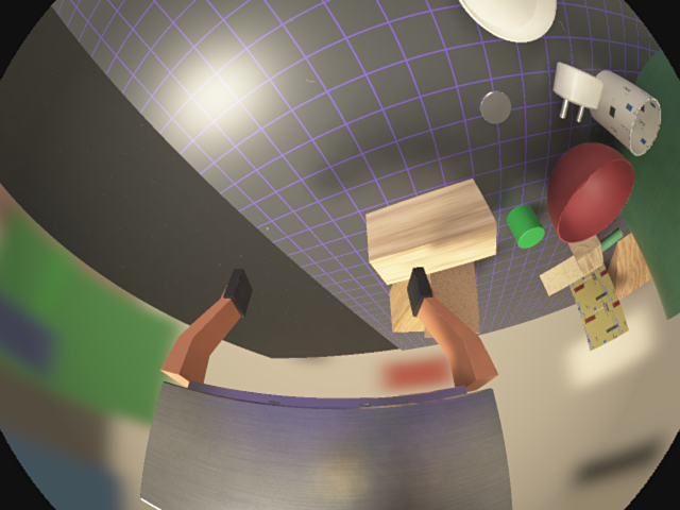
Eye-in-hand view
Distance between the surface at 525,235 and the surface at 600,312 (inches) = 13 in
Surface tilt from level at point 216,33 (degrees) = 0 degrees
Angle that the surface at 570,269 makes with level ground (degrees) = 19 degrees
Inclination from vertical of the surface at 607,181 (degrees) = 28 degrees
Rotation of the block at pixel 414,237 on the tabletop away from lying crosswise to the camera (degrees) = 29 degrees
